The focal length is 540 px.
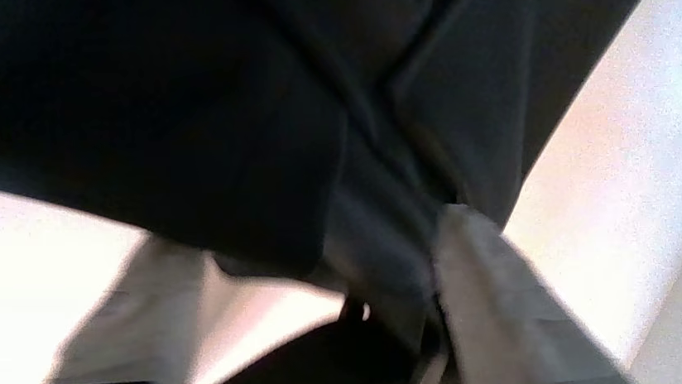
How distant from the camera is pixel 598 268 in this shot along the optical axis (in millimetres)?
510

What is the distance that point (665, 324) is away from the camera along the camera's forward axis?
0.608m

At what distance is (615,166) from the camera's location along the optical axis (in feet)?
1.557

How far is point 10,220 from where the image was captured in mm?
162

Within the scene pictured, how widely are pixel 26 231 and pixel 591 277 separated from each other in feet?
1.559

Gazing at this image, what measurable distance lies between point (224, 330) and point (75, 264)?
8.0cm

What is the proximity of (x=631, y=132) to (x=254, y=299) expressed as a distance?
375mm

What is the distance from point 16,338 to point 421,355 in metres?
0.142

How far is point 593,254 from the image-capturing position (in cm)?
49.3

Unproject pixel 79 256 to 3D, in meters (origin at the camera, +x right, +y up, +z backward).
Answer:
(-0.093, -0.023, -0.181)

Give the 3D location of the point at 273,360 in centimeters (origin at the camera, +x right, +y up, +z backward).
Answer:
(-1.7, -4.2, -12.9)

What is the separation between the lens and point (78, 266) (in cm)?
18.2

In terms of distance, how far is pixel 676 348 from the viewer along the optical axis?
23.20 inches

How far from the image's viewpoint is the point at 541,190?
39.9 cm

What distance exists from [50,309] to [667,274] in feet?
2.084

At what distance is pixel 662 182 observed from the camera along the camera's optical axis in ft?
1.810

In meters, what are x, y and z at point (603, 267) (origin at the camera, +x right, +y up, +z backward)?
(0.240, -0.071, -0.519)

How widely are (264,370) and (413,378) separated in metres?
0.035
